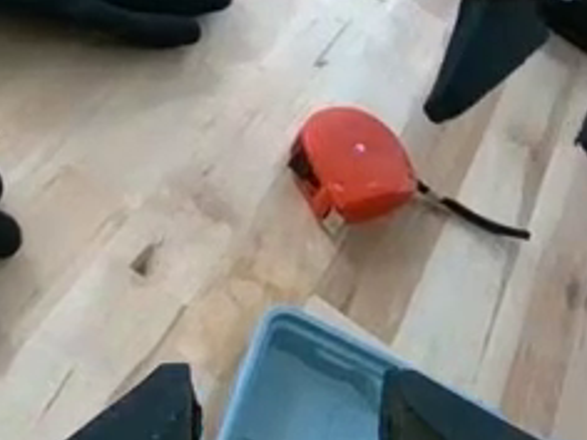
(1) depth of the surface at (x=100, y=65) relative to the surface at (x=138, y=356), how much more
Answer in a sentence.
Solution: The additional distance from the camera to the surface at (x=100, y=65), beyond the surface at (x=138, y=356), is 7.9 cm.
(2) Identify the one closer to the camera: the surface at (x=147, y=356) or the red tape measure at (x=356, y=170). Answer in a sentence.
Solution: In the depth comparison of the surface at (x=147, y=356) and the red tape measure at (x=356, y=170), the closer one is the surface at (x=147, y=356).
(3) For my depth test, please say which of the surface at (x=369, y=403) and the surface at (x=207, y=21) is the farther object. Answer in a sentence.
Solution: Between the surface at (x=207, y=21) and the surface at (x=369, y=403), the one that lies farther from the camera is the surface at (x=207, y=21).
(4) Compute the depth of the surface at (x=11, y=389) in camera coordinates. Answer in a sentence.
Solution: The surface at (x=11, y=389) appears at a camera distance of 28.7 cm.
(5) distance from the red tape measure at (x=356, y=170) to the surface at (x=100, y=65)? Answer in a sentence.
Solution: Between the red tape measure at (x=356, y=170) and the surface at (x=100, y=65), the distance is 13.7 cm.
